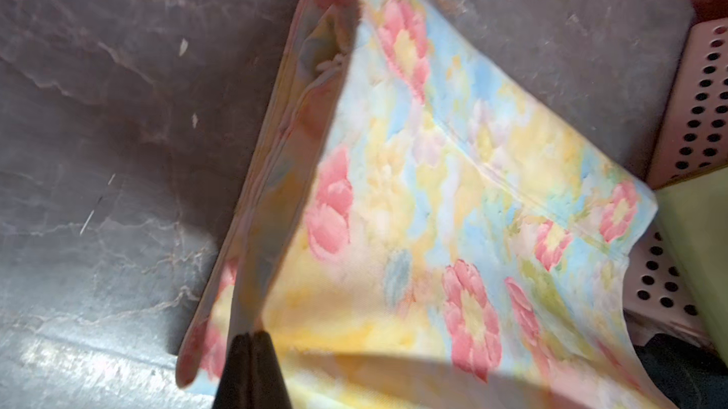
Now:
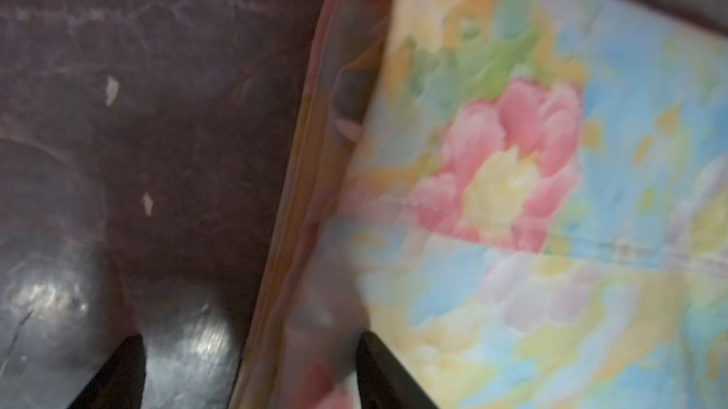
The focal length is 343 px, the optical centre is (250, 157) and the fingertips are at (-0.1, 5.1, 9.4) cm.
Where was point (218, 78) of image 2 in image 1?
[242, 52]
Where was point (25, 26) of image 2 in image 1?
out of view
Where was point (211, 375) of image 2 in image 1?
[216, 243]
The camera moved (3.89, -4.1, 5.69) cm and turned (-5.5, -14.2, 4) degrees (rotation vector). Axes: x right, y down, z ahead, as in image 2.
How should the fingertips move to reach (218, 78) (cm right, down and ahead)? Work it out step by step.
In image 1: (242, 52)
Lens distortion: small
Without the rotation = (242, 52) rotated by (5.5, 14.2, -4) degrees = (321, 10)
Parallax in x = 321 - 218 = 103 px
Pixels from centre = 321 - 250 = 71 px
Depth = (focal length * move right - pixels from centre * move ahead) / parallax = (343 * 3.89 - 71 * 5.69) / 103 = (1334.27 - 403.99) / 103 = 930.28 / 103 = 9.0 cm
Right of the camera ~ -0.8 cm
Down from the camera ~ -1.9 cm
From the fingertips = (right, down, depth) - fingertips = (-0.8, -1.9, 9.0) - (-0.1, 5.1, 9.4) = (-0.7, -7.0, -0.4) cm
Between the fingers? no
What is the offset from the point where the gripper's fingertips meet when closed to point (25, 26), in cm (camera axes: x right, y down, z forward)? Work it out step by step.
In image 1: out of view, so can't triangulate
Estimated depth ~ 8.0 cm
Right of the camera ~ -5.3 cm
Down from the camera ~ -2.9 cm
From the fingertips = (right, down, depth) - fingertips = (-5.3, -2.9, 8.0) - (-0.1, 5.1, 9.4) = (-5.2, -8.0, -1.4) cm
Between the fingers? no
